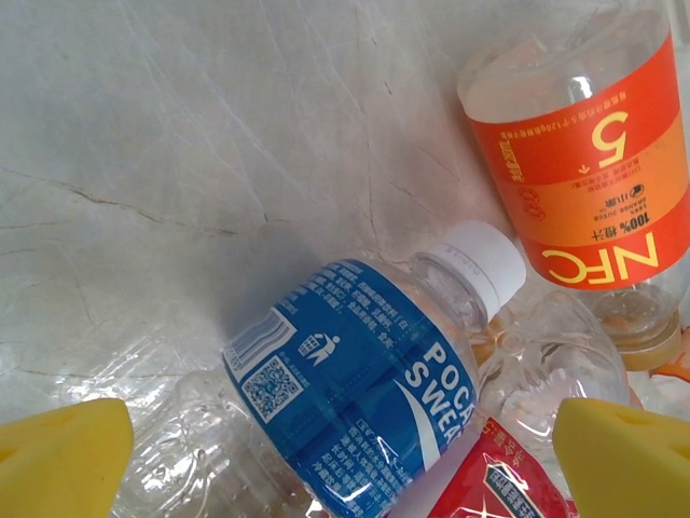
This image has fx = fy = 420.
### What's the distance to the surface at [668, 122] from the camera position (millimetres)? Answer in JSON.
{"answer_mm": 120}

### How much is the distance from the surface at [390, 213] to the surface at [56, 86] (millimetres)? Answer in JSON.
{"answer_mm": 108}

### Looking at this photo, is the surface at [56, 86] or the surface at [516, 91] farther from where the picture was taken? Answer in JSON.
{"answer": "surface at [516, 91]"}

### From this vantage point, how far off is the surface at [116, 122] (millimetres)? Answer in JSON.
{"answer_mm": 114}

